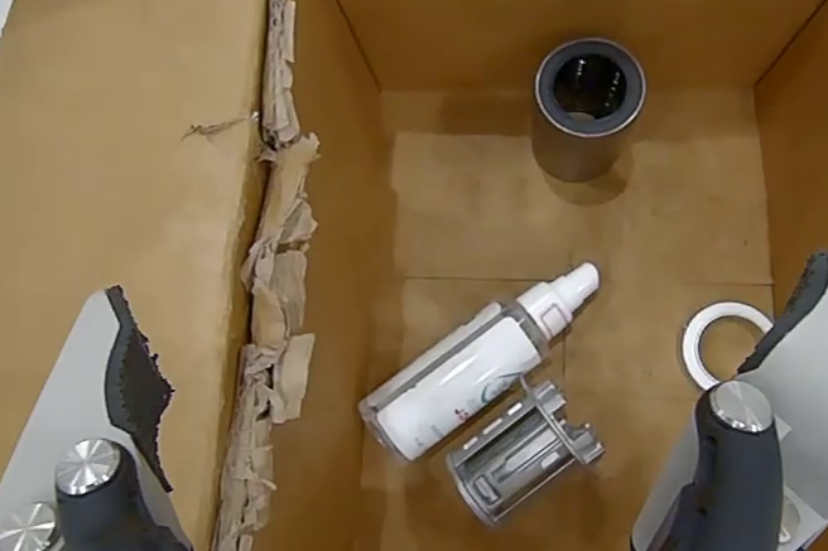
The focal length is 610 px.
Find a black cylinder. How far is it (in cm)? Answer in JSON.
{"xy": [590, 83], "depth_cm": 29.6}
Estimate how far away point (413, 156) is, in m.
0.351
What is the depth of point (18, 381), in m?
0.195
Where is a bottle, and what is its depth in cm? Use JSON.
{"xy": [479, 361], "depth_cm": 29.5}
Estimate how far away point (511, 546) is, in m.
0.303
